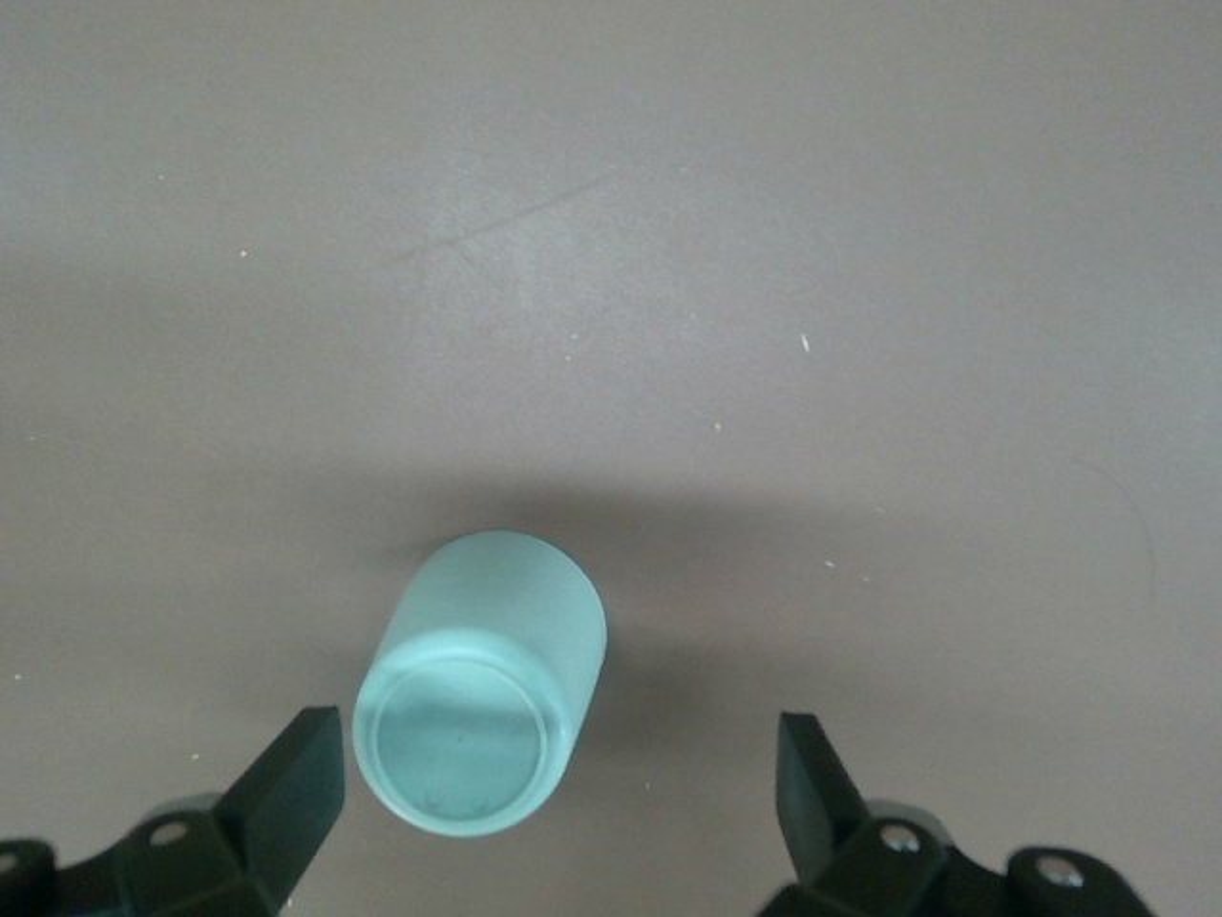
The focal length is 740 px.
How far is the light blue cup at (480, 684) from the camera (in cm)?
19.9
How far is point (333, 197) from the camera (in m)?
0.253
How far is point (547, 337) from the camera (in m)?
0.259
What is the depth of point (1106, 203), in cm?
25.6
